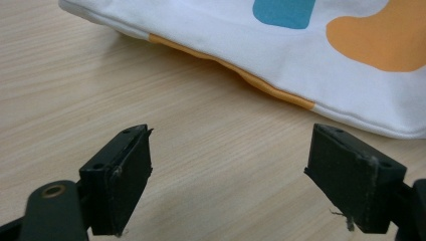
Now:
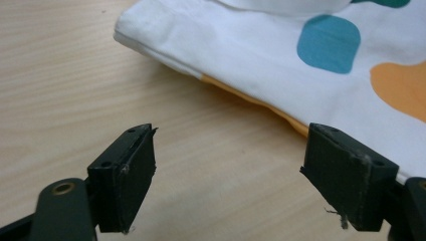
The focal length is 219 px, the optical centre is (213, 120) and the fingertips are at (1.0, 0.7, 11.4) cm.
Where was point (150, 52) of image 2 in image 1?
[95, 17]
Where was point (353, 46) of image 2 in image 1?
[310, 3]
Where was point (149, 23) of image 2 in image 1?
out of view
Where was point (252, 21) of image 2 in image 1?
out of view
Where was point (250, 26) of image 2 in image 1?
out of view
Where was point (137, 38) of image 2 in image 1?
[80, 3]
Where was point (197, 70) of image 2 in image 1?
[143, 30]
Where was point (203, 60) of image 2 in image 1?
[148, 20]
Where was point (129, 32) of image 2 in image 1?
out of view
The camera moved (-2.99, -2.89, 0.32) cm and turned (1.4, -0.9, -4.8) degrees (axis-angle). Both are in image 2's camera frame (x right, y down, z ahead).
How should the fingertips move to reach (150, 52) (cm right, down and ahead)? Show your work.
Same point in image 1: (95, 17)
Lens distortion: small
Without the rotation = (95, 17) rotated by (-1.4, 0.9, 4.8) degrees = (109, 15)
Shift in x = 109 - 150 = -41 px
Pixels from centre = 109 - 213 = -104 px
Depth = (focal length * move right - pixels from centre * move ahead) / shift = (219 * (-2.99) - (-104) * 0.32) / (-41) = (-654.81 - (-33.28)) / (-41) = -621.53 / (-41) = 15.2 cm
Right of the camera = (x - centre x) * depth / focal length = (150 - 213) * 15.2 / 219 = -4.4 cm
Down from the camera = (y - centre y) * depth / focal length = (52 - 120) * 15.2 / 219 = -4.7 cm
From the fingertips = (right, down, depth) - fingertips = (-4.4, -4.7, 15.2) - (1.0, 0.7, 11.4) = (-5.4, -5.4, 3.8) cm
Between the fingers? no
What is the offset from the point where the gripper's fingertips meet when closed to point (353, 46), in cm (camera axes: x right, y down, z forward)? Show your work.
Same point in image 1: (310, 3)
Lens distortion: small
Without the rotation = (310, 3) rotated by (-1.4, 0.9, 4.8) degrees = (322, 18)
Shift in x = 322 - 353 = -31 px
Pixels from centre = 322 - 213 = 109 px
Depth = (focal length * move right - pixels from centre * move ahead) / shift = (219 * (-2.99) - 109 * 0.32) / (-31) = (-654.81 - 34.88) / (-31) = -689.69 / (-31) = 22.2 cm
Right of the camera: about 14.3 cm
Down from the camera: about -7.6 cm
From the fingertips = (right, down, depth) - fingertips = (14.3, -7.6, 22.2) - (1.0, 0.7, 11.4) = (13.3, -8.3, 10.8) cm
Between the fingers? no
